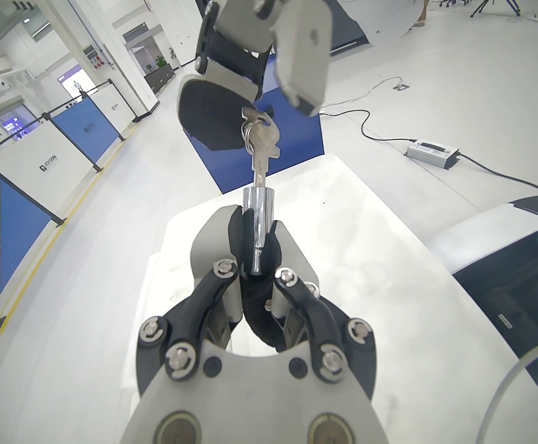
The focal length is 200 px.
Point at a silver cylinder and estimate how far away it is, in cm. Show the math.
Location: (257, 198)
Edge pixels: (258, 186), (258, 275)
Span in the image = 275 − 186 = 89 px
Actual span ≈ 5.1 cm
Depth = focal length × actual span ÷ span in the image = 200 × 5.1 ÷ 89 = 11.5 cm
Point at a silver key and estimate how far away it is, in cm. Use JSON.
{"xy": [264, 150], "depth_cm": 12.9}
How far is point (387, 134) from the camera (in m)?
1.557
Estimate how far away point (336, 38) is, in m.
3.196
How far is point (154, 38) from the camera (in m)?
4.946
